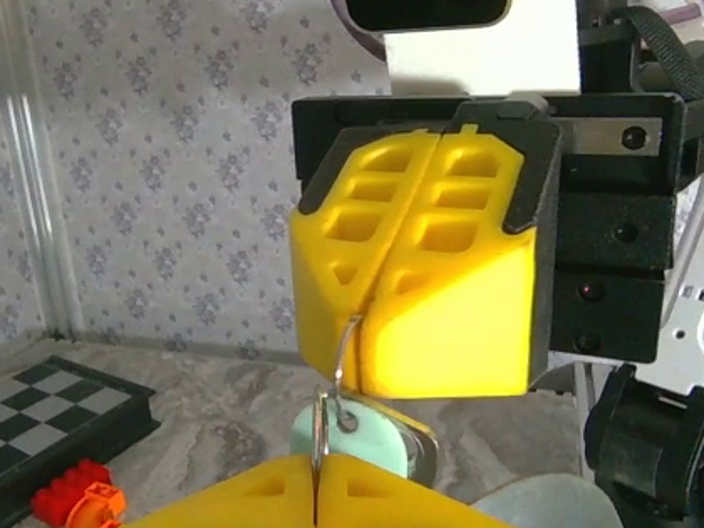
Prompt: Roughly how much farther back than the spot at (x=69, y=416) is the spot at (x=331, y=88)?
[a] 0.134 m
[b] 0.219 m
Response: a

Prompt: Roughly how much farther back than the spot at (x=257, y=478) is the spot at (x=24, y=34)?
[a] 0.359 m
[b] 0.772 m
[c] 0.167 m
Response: b

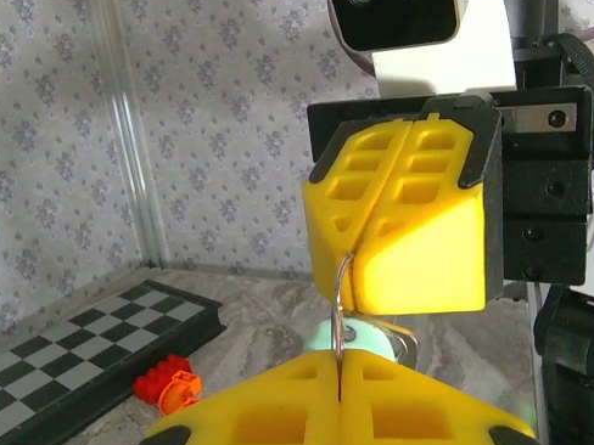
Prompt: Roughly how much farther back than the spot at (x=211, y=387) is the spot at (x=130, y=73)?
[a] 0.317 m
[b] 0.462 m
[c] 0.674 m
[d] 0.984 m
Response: a

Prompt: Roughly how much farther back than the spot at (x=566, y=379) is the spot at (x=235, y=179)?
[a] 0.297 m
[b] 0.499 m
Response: b

